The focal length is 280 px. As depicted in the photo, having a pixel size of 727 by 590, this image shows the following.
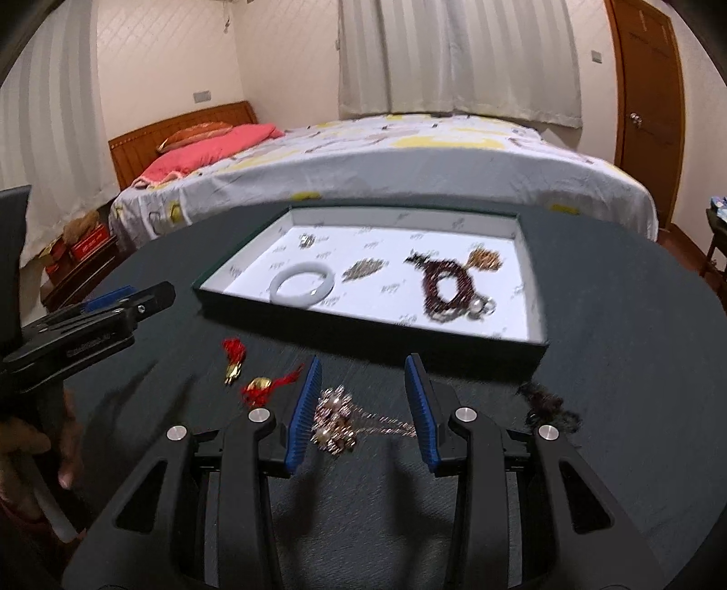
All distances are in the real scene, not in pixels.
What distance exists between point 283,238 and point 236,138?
1303 millimetres

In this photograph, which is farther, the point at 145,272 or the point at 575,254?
the point at 145,272

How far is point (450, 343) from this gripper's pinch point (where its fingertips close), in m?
0.069

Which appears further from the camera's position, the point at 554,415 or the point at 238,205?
the point at 238,205

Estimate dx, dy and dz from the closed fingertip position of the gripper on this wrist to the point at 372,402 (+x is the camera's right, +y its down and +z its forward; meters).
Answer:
(0.005, 0.036, 0.045)

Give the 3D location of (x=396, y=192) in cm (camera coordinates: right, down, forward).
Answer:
(6.9, -20.5, 54.7)

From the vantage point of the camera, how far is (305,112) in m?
1.801

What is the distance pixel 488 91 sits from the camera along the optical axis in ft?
4.210

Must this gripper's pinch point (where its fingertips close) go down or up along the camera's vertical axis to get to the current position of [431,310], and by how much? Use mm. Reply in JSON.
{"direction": "up", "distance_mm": 21}

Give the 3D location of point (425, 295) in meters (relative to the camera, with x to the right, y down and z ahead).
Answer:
(0.056, 0.003, 0.245)

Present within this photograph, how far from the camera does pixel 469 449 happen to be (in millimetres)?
62

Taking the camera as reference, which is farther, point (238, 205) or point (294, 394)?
point (238, 205)

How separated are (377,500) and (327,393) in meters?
0.073

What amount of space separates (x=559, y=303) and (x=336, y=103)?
6.780 feet

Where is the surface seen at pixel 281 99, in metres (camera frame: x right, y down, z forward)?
(-0.655, -1.530, 1.767)

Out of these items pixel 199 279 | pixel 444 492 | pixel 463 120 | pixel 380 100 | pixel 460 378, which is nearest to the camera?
pixel 444 492

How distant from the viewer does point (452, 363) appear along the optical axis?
0.185m

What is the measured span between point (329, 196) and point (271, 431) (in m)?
0.589

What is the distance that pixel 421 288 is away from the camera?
260 millimetres

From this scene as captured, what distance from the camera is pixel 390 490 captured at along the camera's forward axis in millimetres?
126

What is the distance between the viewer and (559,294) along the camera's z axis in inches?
9.05

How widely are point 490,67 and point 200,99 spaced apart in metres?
1.983

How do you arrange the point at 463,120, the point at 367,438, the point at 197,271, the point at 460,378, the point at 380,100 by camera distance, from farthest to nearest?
1. the point at 380,100
2. the point at 463,120
3. the point at 197,271
4. the point at 460,378
5. the point at 367,438

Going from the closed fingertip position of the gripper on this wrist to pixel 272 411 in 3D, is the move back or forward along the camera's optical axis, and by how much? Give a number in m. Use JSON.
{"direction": "back", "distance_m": 0.053}

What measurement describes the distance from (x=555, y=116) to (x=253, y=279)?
1.977 metres

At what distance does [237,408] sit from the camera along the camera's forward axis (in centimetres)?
17.9

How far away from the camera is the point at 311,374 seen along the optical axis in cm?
10.1
